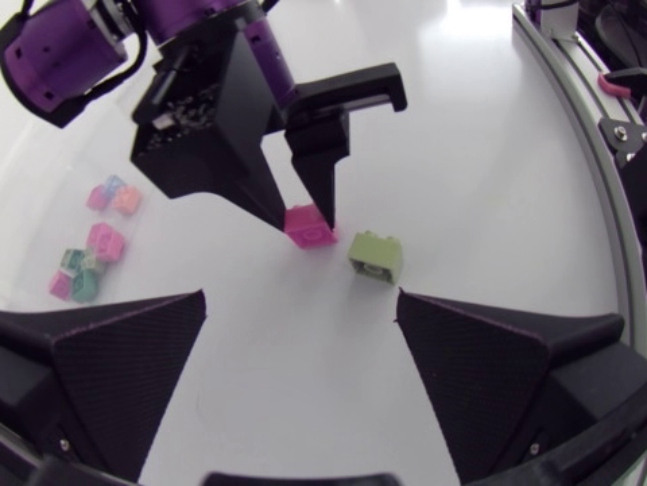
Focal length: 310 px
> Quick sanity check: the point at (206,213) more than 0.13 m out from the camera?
Yes
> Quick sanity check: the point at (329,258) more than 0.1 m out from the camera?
Yes
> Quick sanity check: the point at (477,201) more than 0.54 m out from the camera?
No
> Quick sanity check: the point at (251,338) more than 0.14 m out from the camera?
Yes
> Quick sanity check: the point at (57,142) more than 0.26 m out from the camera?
Yes
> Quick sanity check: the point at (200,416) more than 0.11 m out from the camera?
Yes
